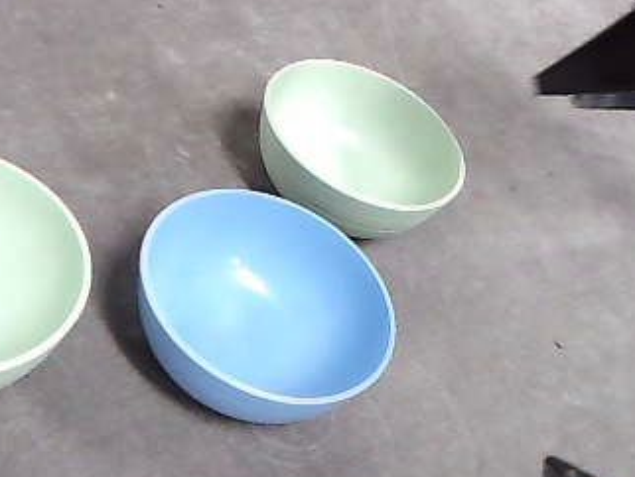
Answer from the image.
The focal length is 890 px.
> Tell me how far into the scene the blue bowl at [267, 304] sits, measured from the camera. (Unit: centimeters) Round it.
Roughly 51cm
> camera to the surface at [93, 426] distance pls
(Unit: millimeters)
Roughly 419mm
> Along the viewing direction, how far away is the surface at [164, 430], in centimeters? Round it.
Roughly 43cm
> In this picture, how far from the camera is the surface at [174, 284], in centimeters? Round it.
Roughly 47cm
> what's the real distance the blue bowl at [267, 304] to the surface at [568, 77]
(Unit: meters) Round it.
Roughly 0.21m
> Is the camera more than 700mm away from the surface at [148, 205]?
Nope
